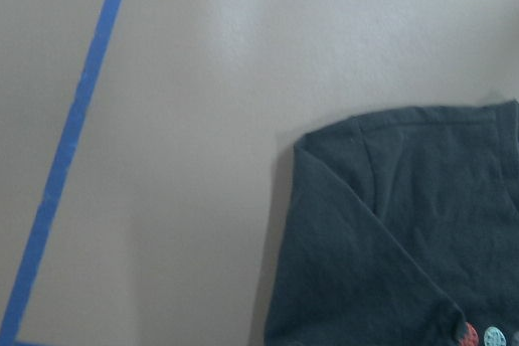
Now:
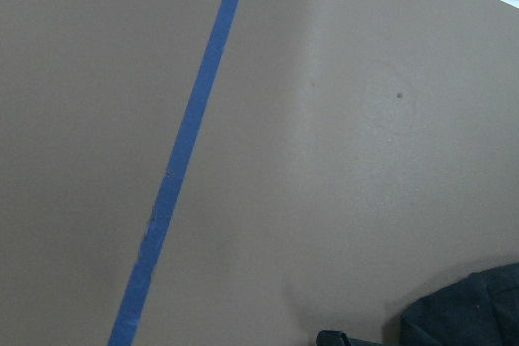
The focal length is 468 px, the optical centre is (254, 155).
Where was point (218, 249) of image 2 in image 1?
[139, 95]
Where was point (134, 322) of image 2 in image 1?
[72, 146]
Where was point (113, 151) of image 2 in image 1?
[49, 19]
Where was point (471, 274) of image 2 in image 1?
[350, 117]
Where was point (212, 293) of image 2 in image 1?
[134, 127]
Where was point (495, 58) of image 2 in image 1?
out of view
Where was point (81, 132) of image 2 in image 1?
[22, 4]
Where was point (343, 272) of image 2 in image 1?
[242, 114]
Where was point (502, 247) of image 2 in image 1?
[380, 98]
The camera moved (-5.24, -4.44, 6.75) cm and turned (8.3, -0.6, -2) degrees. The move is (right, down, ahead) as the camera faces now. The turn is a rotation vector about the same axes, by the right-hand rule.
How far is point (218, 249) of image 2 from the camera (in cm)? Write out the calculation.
Match in image 1: (139, 95)
Lens distortion: small
Without the rotation = (139, 95) rotated by (-8.3, 0.6, 2) degrees = (146, 159)
Disparity in y = 159 - 249 = -90 px
Pixels from centre = 159 - 155 = 4 px
Depth = (focal length · move down - pixels from centre · move ahead) / disparity = (468 · (-4.44) - 4 · 6.75) / (-90) = (-2077.92 - 27) / (-90) = -2104.92 / (-90) = 23.4 cm
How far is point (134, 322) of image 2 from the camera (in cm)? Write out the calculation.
Match in image 1: (72, 146)
Lens distortion: small
Without the rotation = (72, 146) rotated by (-8.3, 0.6, 2) degrees = (76, 208)
Disparity in y = 208 - 322 = -114 px
Pixels from centre = 208 - 155 = 53 px
Depth = (focal length · move down - pixels from centre · move ahead) / disparity = (468 · (-4.44) - 53 · 6.75) / (-114) = (-2077.92 - 357.75) / (-114) = -2435.67 / (-114) = 21.4 cm
